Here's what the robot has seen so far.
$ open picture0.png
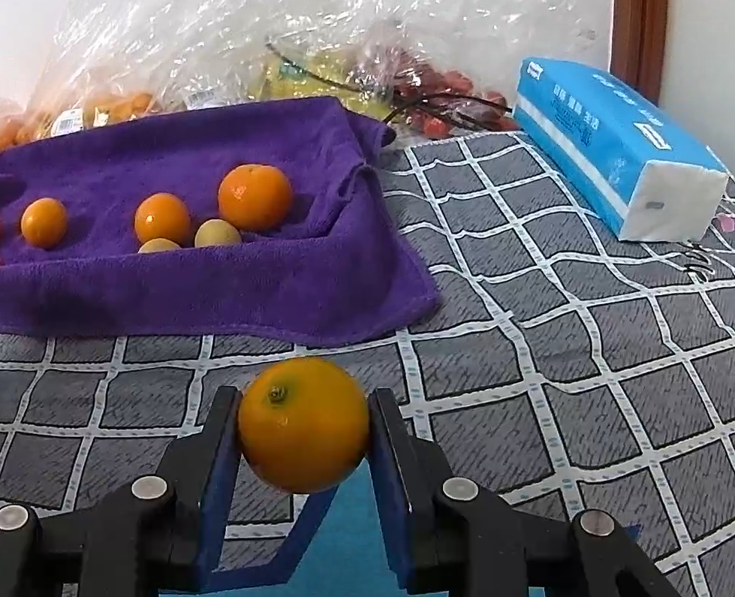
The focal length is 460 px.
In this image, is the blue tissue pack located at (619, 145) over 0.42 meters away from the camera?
nope
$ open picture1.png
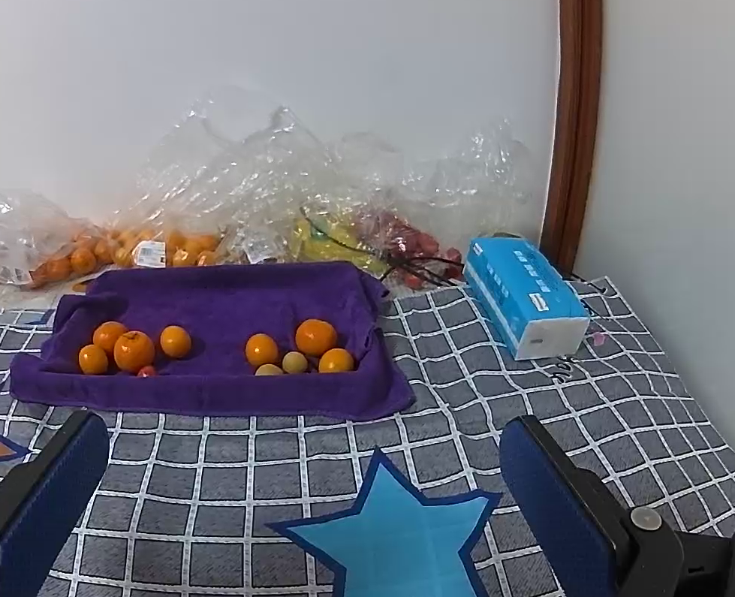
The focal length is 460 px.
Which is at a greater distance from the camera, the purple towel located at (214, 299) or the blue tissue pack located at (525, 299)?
the purple towel
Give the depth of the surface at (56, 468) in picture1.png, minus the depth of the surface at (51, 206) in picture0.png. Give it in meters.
-0.164 meters
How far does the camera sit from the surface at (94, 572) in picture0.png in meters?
about 0.050 meters
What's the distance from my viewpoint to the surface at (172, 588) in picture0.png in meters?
about 0.062 meters
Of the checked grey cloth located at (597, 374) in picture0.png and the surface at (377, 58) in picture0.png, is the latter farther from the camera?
yep
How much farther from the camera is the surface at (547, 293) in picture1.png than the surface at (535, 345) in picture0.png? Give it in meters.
0.291 meters
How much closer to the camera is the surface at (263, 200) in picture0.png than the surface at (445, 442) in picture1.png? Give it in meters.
0.136 meters
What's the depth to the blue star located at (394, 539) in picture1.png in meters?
about 0.297 meters
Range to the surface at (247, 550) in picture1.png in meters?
about 0.279 meters
